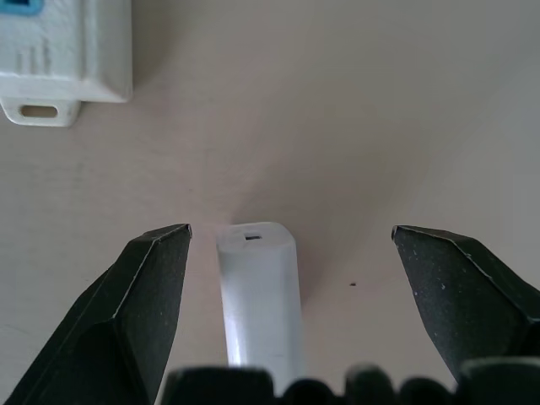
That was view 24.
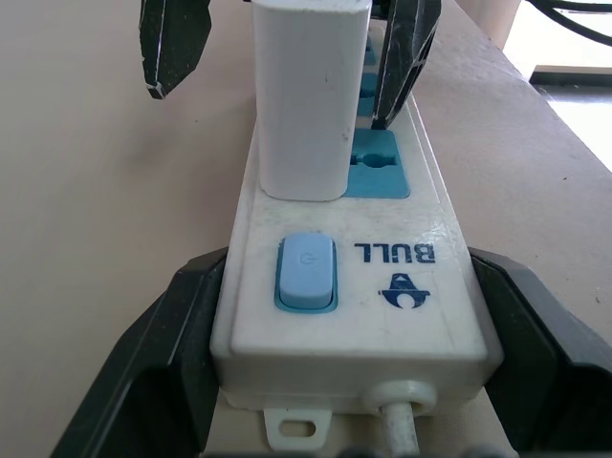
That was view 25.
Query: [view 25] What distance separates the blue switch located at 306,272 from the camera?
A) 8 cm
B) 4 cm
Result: A
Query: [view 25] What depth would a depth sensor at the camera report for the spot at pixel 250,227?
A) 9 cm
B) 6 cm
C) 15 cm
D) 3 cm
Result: A
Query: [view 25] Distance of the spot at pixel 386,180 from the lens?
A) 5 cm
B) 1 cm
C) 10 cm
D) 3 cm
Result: C
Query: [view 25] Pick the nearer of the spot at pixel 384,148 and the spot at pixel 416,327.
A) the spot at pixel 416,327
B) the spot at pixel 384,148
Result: A
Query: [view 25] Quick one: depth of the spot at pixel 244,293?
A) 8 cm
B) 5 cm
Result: A
